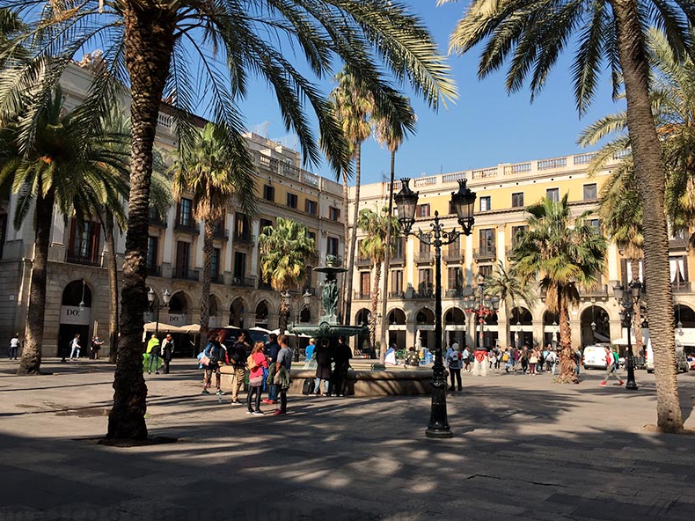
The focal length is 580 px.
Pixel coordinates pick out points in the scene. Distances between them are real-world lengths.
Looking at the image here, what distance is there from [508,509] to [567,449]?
384cm

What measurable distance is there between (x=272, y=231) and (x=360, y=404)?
27715mm

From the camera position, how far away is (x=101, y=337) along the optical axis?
34435mm

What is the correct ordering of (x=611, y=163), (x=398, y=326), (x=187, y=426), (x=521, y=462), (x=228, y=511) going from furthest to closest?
(x=398, y=326) > (x=611, y=163) > (x=187, y=426) > (x=521, y=462) > (x=228, y=511)

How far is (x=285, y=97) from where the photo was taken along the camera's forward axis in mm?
10661

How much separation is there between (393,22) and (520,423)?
303 inches

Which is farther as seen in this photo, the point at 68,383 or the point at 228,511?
the point at 68,383

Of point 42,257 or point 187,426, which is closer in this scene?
point 187,426

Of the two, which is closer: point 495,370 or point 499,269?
point 495,370

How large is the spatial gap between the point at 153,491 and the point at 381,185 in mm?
54171

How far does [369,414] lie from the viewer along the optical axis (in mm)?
11910

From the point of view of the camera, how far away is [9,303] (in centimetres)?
3117

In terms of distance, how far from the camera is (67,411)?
11.3 meters

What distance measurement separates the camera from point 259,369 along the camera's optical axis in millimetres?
11373

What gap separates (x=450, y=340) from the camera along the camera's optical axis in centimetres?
5447

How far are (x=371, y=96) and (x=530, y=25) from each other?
4.90 m

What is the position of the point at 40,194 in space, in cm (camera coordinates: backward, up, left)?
(-1986, 226, 1043)

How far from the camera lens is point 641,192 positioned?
37.1 ft

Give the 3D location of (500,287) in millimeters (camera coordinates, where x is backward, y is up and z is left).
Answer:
(-46798, -2153, -12250)

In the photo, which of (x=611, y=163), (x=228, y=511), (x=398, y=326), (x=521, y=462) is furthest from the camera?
(x=398, y=326)

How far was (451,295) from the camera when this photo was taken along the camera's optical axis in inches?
2074

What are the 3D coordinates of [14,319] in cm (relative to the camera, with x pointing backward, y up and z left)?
(-3092, -310, 1764)

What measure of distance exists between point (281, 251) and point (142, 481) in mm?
33688
